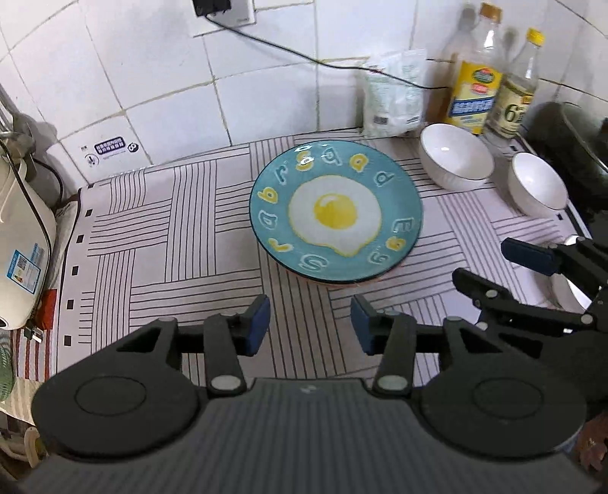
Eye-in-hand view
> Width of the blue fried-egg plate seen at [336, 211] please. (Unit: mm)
approx. 198 mm
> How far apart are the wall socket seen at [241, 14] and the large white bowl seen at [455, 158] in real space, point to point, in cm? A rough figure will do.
approx. 38 cm
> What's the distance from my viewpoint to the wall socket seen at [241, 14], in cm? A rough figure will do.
approx. 27 cm
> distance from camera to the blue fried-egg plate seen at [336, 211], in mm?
approx. 343 mm
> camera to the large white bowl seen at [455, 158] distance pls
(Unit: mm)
approx. 398 mm
